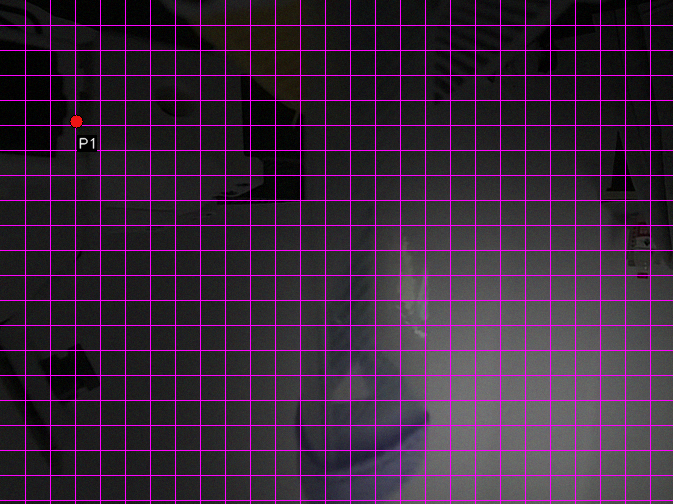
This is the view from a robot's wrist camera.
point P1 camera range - 10.4 centimeters.
